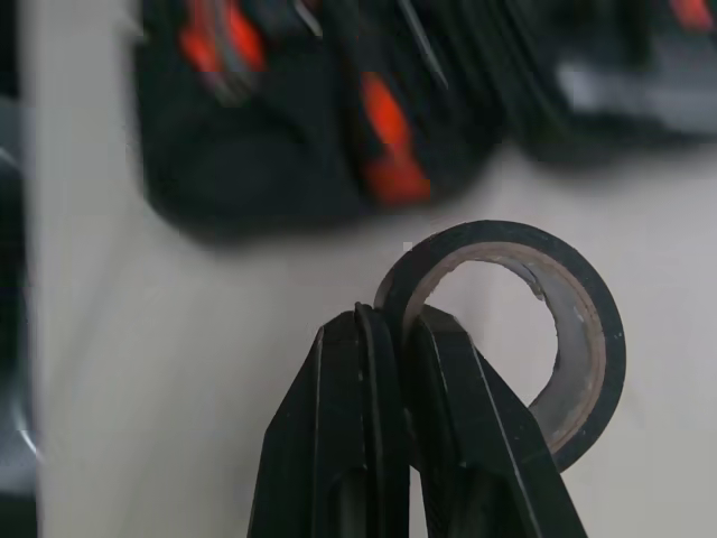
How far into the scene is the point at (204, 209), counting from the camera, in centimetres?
16.5 centimetres

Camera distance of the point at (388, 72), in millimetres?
177 millimetres

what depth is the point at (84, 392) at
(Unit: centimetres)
16.1 centimetres

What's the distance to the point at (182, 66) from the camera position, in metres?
0.188 metres

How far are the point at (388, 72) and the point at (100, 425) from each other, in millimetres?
173 millimetres

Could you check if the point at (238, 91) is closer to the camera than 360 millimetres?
yep

